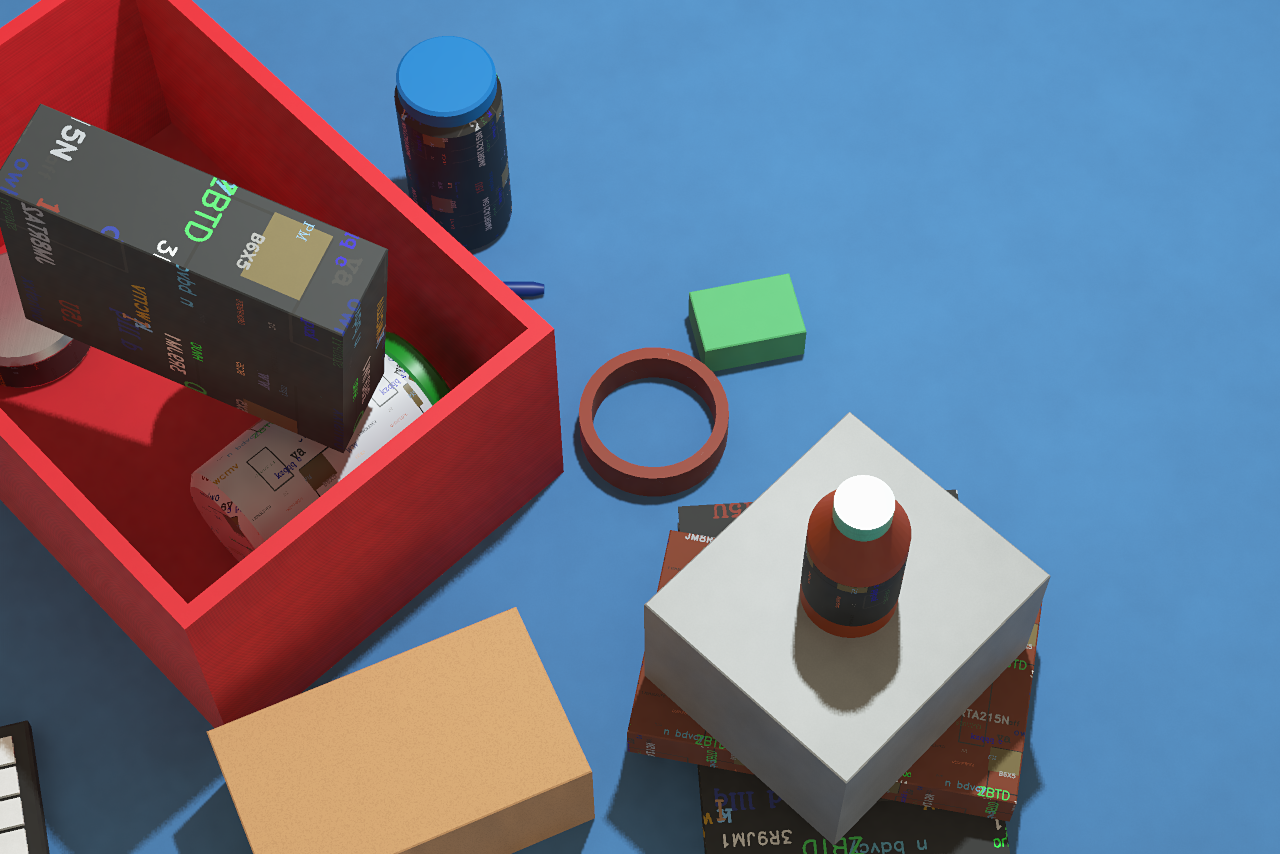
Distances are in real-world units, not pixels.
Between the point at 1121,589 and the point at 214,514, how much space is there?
53.7 cm

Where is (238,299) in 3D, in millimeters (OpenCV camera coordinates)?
(-204, -65, 1237)

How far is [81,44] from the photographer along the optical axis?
4.878 feet

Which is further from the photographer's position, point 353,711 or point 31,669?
point 31,669

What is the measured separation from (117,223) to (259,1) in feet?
1.527

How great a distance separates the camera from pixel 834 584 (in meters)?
1.219

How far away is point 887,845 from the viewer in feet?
4.424

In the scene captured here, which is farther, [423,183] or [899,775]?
[423,183]

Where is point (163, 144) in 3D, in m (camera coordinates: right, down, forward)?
(-0.314, -0.186, 1.601)

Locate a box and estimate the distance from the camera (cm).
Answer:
[414, 755], 131.9 cm

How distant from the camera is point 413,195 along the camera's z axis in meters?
1.527

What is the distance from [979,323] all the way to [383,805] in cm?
50.0

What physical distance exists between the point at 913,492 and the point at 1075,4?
19.62 inches

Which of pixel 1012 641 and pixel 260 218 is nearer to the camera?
pixel 260 218

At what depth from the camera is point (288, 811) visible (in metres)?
1.304

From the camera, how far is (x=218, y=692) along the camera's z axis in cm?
133.3

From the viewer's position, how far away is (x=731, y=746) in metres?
1.332

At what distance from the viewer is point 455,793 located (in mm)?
1308
